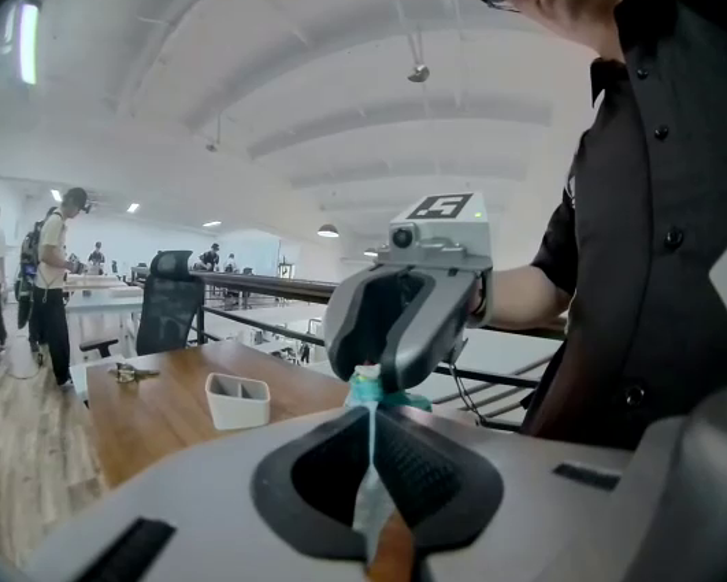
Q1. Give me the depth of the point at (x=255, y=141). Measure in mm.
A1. 3307 mm

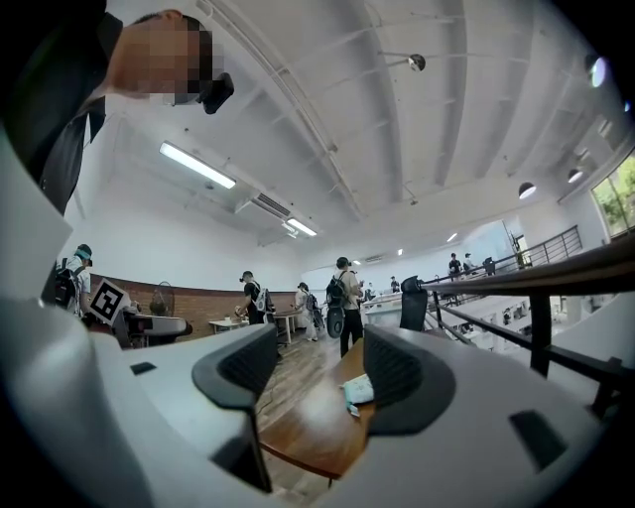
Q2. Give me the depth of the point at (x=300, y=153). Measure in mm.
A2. 2340 mm

